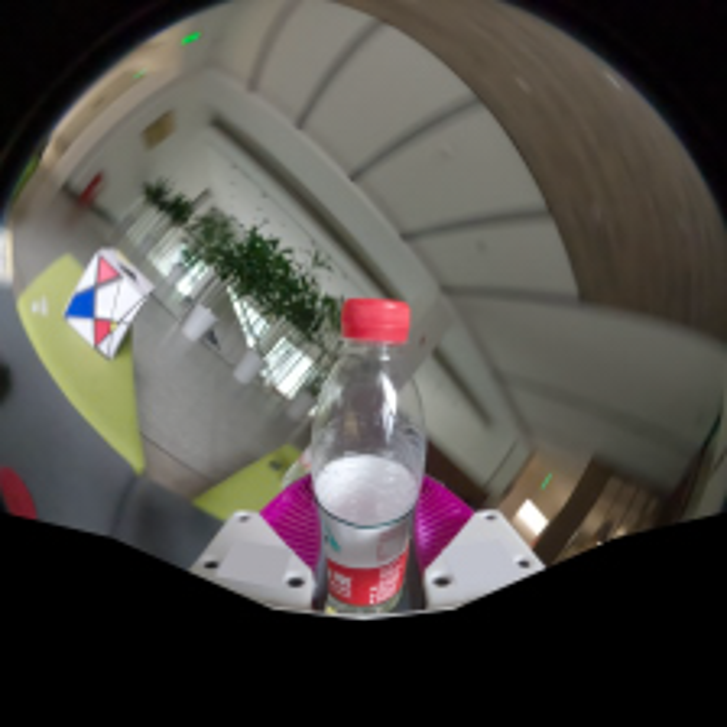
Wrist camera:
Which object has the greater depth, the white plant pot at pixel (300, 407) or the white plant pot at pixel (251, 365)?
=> The white plant pot at pixel (300, 407).
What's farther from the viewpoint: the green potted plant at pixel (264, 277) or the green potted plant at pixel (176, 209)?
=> The green potted plant at pixel (176, 209).
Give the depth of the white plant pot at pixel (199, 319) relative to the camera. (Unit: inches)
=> 116.7 inches.
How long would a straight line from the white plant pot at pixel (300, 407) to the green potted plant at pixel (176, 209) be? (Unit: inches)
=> 186.5 inches.
